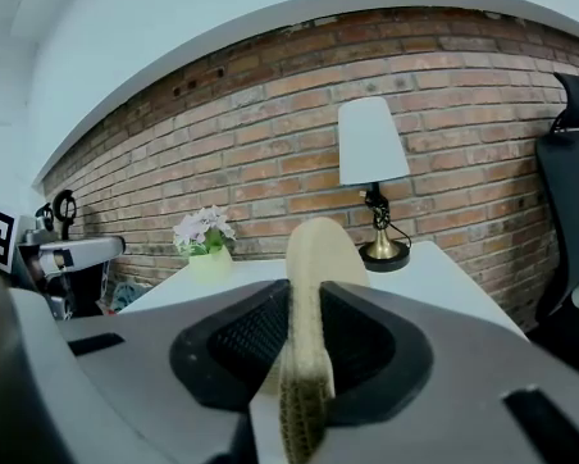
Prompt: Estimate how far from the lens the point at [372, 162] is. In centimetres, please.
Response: 34.1 centimetres

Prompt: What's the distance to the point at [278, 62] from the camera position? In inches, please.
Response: 17.1 inches

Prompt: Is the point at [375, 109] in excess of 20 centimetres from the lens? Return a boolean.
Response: true

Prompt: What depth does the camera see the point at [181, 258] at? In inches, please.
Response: 30.5 inches

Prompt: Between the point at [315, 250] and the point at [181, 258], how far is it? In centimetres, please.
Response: 80.5 centimetres

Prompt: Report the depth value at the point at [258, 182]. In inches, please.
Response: 22.7 inches

